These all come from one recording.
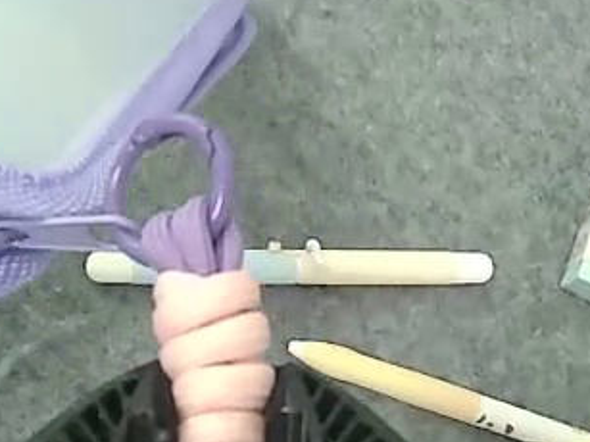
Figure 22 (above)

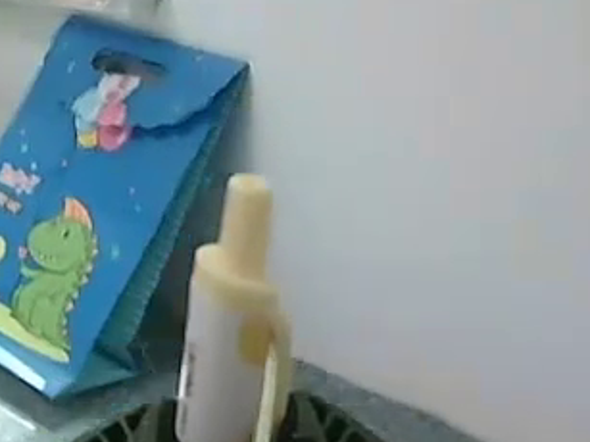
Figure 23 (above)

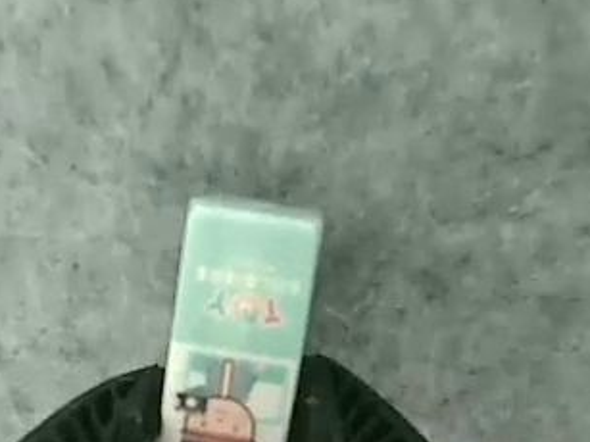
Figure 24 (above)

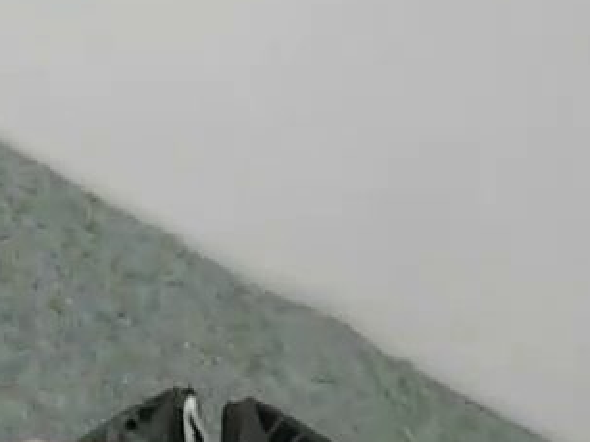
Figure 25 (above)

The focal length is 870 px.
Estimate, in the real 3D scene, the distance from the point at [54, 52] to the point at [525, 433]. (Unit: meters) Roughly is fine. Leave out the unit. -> 0.29
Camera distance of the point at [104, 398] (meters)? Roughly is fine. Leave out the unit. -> 0.34
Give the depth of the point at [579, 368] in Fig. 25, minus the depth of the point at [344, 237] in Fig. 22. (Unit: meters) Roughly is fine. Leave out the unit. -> 0.11
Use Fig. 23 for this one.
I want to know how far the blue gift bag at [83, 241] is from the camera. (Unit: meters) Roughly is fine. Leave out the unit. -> 0.60
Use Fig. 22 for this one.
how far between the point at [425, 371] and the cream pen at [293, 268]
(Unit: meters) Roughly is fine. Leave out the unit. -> 0.06
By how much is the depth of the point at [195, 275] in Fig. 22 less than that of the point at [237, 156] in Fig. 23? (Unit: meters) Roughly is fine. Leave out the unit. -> 0.47
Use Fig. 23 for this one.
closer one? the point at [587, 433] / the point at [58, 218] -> point at [587, 433]
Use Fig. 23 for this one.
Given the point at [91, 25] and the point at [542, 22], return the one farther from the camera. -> point at [91, 25]
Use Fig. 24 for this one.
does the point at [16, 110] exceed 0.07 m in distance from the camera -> yes
